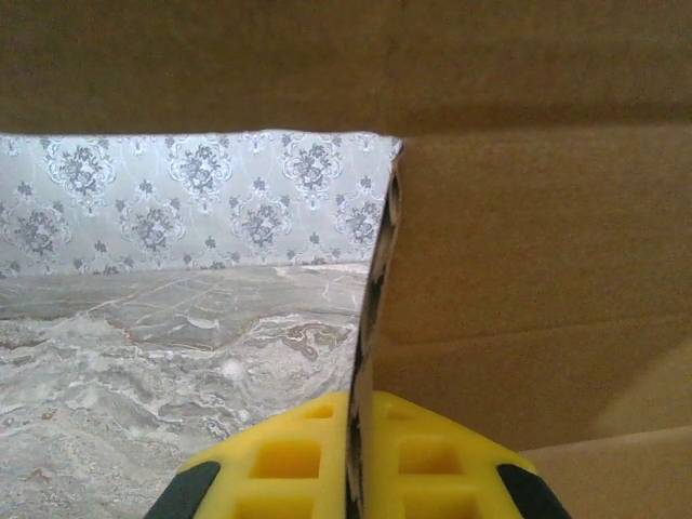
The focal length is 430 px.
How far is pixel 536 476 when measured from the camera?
60 mm

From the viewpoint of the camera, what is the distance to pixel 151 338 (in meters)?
0.331

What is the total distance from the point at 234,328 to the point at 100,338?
4.04 inches

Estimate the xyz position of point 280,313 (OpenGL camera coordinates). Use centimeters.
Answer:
(-6.2, -4.6, -37.1)

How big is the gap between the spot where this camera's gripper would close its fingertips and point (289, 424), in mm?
22

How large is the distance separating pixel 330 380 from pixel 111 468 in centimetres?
13.6

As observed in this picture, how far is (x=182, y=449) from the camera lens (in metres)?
0.237

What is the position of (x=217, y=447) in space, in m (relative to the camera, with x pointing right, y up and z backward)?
(-0.022, -0.030, -0.069)

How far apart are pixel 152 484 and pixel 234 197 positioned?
0.303 m

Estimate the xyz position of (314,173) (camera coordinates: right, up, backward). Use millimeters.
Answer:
(-40, 94, -459)

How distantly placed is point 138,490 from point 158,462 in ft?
0.057

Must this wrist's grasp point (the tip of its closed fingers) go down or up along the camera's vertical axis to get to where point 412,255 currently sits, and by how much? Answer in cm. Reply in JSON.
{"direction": "up", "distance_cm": 3.6}

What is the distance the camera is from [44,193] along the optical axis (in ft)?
1.397

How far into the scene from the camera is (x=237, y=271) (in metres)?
0.441

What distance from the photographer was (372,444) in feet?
0.224

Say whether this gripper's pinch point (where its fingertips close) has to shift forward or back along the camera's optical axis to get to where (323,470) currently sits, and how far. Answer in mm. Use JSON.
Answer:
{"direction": "back", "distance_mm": 31}

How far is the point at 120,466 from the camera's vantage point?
8.89 inches

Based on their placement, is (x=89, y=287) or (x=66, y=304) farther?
(x=89, y=287)

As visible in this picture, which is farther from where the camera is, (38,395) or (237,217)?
(237,217)

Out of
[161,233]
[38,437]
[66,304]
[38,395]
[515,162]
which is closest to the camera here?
[515,162]

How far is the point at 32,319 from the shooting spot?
0.352 metres

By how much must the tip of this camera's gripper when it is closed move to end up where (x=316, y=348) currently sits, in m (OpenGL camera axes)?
(-0.028, -0.033, -0.233)

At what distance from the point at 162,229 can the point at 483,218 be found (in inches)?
17.85

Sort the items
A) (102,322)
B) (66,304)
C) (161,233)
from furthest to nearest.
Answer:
(161,233) > (66,304) > (102,322)

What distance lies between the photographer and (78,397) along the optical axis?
0.272 m

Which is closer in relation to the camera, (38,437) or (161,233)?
(38,437)

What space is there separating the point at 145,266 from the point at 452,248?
47.4cm
